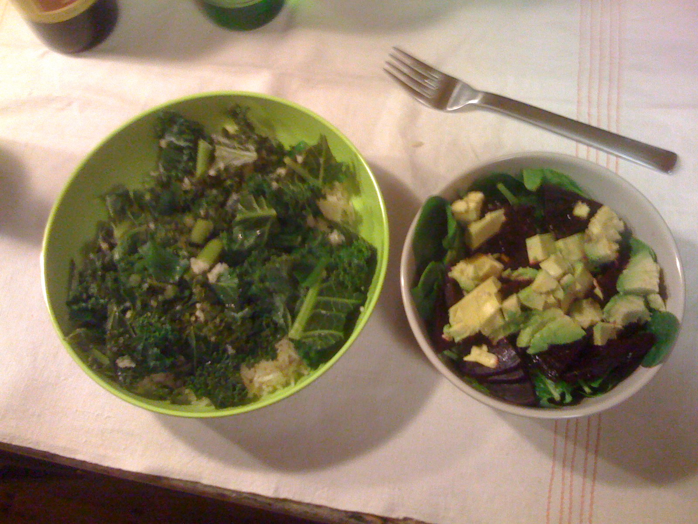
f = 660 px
**Question:** Which of these two is the bigger thing: the diced avocado chunk seen at (473, 310), the metal fork? Answer in JSON.
**Answer:** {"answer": "metal fork"}

**Question:** Estimate the actual length of the beet slice seen at (610, 357). (Unit: inches) Answer in JSON.
**Answer:** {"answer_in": 2.1}

**Question:** The green bowl seen at (131, 173) — how wide is it in reality, in inches? Answer in JSON.
**Answer:** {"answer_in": 8.3}

**Question:** Find the true width of the white ceramic bowl seen at (601, 193). (Unit: inches) Answer in JSON.
**Answer:** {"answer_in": 5.9}

**Question:** When you look at this picture and think about how far things are from the camera, which would you say is nearer, the green bowl seen at (131, 173) or the diced avocado chunk seen at (473, 310)? Answer in JSON.
**Answer:** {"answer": "diced avocado chunk"}

